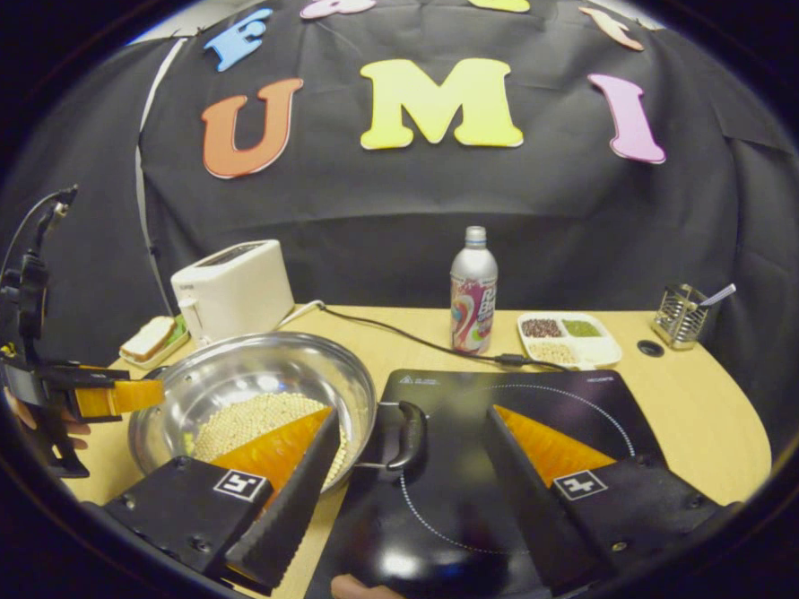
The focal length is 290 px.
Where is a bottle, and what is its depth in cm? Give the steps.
Position in the image: (475, 266)
Opposite edges: (451, 290), (495, 290)
Size in pixels = 495 - 451 = 44 px
True size ~ 6.0 cm
Depth = focal length * true size / size in pixels = 290 * 6.0 / 44 = 39.5 cm
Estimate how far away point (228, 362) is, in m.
0.308
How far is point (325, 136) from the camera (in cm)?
52.9
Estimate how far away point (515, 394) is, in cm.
26.5
